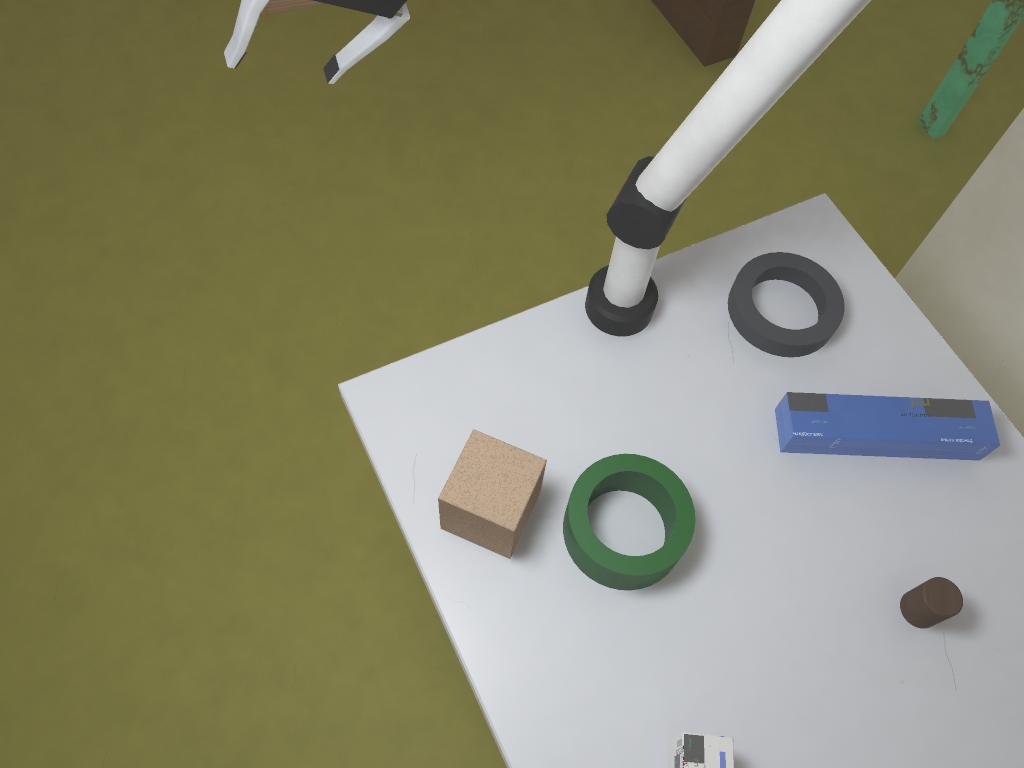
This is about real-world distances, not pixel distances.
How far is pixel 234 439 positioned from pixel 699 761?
1294mm

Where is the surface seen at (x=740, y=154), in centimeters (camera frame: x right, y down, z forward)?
(55.8, -56.1, 214.4)

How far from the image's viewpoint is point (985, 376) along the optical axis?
4.234ft

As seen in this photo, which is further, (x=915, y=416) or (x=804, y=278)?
(x=804, y=278)

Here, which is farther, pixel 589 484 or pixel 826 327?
pixel 826 327

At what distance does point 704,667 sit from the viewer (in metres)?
0.737

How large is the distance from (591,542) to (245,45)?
52.8 cm

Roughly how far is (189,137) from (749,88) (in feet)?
5.934

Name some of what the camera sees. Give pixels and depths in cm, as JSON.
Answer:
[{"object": "cylinder", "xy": [931, 602], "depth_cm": 72.5}]

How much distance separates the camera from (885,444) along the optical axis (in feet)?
2.658

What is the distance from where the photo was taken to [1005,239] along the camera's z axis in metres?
1.165

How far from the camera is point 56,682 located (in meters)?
1.511

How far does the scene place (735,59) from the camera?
0.594m

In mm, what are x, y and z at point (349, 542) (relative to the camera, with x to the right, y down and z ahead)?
(-305, 298, 1649)

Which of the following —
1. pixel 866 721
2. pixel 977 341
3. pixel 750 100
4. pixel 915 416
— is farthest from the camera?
pixel 977 341

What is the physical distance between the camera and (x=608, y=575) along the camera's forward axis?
73.7 cm

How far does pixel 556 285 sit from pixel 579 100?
22.20 inches

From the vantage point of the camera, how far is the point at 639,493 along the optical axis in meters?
0.803
